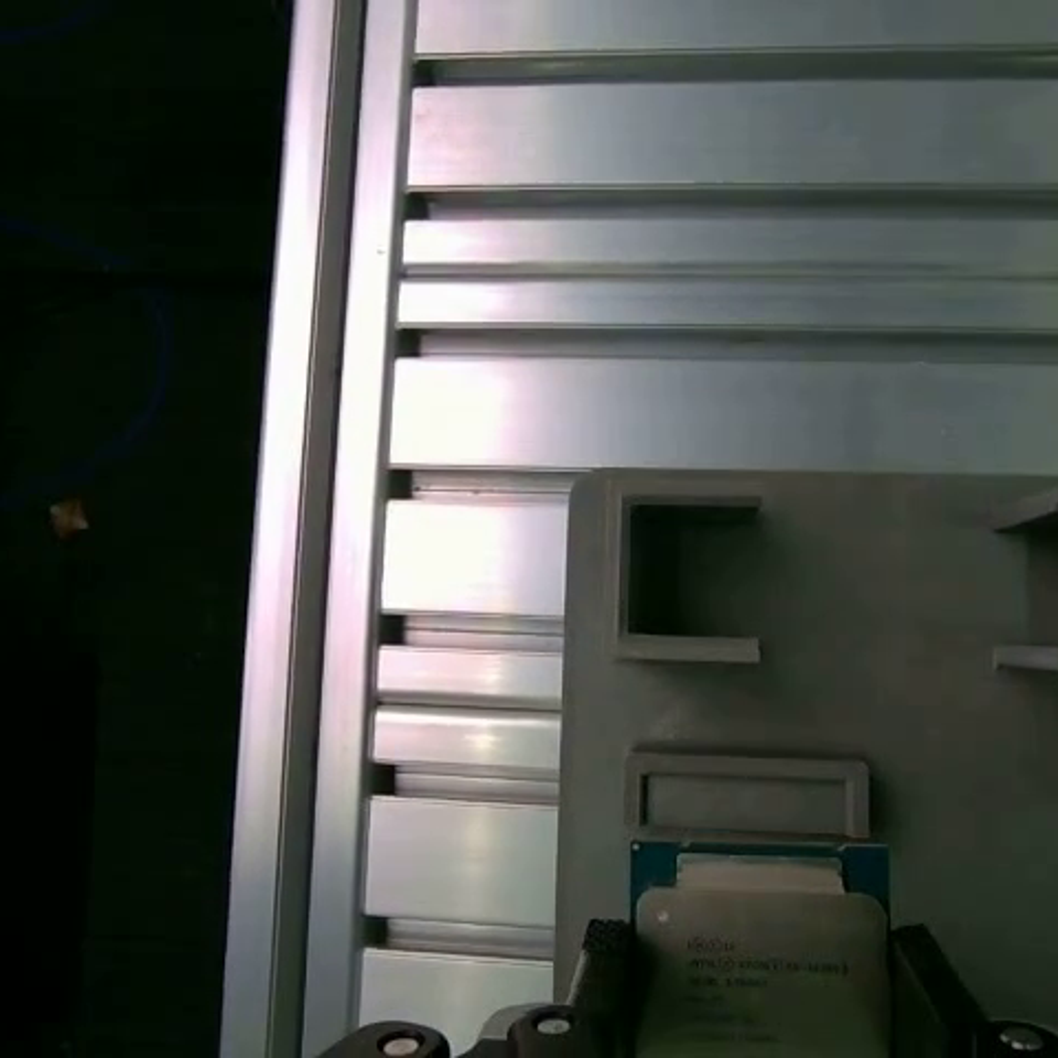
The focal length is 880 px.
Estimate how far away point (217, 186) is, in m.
1.115
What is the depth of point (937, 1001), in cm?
11.3
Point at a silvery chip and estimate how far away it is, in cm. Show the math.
Position in the image: (763, 975)
Opposite edges: (651, 973), (887, 973)
Size in the image = 887 - 651 = 236 px
True size ≈ 3.4 cm
Depth = focal length · true size / size in the image = 880 · 3.4 / 236 = 12.7 cm
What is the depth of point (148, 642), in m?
1.074
